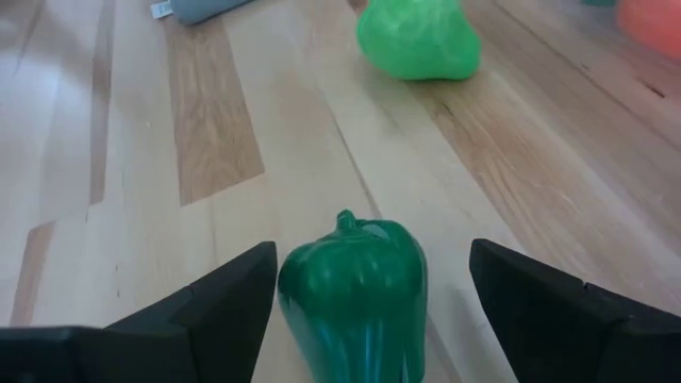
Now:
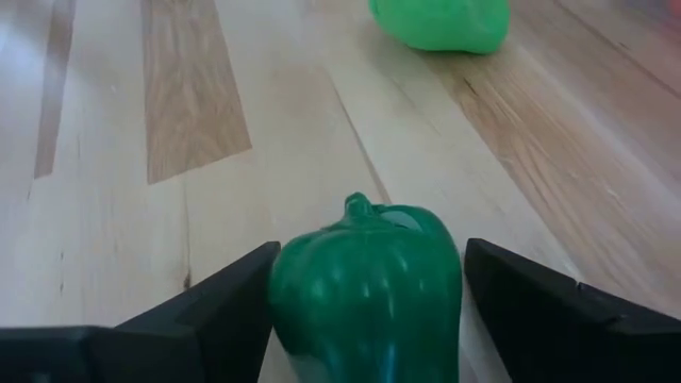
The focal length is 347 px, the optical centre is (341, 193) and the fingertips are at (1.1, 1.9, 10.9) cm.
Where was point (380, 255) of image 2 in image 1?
[358, 259]
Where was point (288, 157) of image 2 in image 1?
[295, 179]
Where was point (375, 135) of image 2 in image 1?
[366, 156]
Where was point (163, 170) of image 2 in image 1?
[192, 194]
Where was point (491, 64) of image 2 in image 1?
[467, 89]
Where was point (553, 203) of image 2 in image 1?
[516, 209]
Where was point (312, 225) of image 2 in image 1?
[313, 233]
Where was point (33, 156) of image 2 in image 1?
[88, 186]
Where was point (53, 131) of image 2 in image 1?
[102, 164]
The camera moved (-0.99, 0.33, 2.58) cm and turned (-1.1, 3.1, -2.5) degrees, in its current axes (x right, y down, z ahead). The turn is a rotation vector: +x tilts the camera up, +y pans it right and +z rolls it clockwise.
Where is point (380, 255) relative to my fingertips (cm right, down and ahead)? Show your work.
Match in image 1: (358, 259)
Lens distortion: small
Without the rotation = (358, 259) rotated by (1.1, -3.1, 2.5) degrees = (336, 252)
Shift in x = 336 - 380 = -44 px
Pixels from centre = 336 - 341 = -5 px
Depth = (focal length × move right - pixels from centre × move ahead) / shift = (347 × (-0.99) - (-5) × 2.58) / (-44) = (-343.53 - (-12.9)) / (-44) = -330.63 / (-44) = 7.5 cm
Right of the camera = (x - centre x) × depth / focal length = (380 - 341) × 7.5 / 347 = 0.8 cm
Down from the camera = (y - centre y) × depth / focal length = (255 - 193) × 7.5 / 347 = 1.3 cm
From the fingertips = (right, down, depth) - fingertips = (0.8, 1.3, 7.5) - (1.1, 1.9, 10.9) = (-0.3, -0.6, -3.4) cm
Between the fingers? maybe
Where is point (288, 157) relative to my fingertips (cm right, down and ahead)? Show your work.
Match in image 1: (295, 179)
Lens distortion: small
Without the rotation = (295, 179) rotated by (1.1, -3.1, 2.5) degrees = (276, 170)
Shift in y = 170 - 157 = 13 px
Pixels from centre = 170 - 193 = -23 px
Depth = (focal length × move down - pixels from centre × move ahead) / shift = (347 × 0.33 - (-23) × 2.58) / 13 = (114.51 - (-59.34)) / 13 = 173.85 / 13 = 13.4 cm
Right of the camera = (x - centre x) × depth / focal length = (288 - 341) × 13.4 / 347 = -2.0 cm
Down from the camera = (y - centre y) × depth / focal length = (157 - 193) × 13.4 / 347 = -1.4 cm
From the fingertips = (right, down, depth) - fingertips = (-2.0, -1.4, 13.4) - (1.1, 1.9, 10.9) = (-3.1, -3.3, 2.5) cm
Between the fingers? no
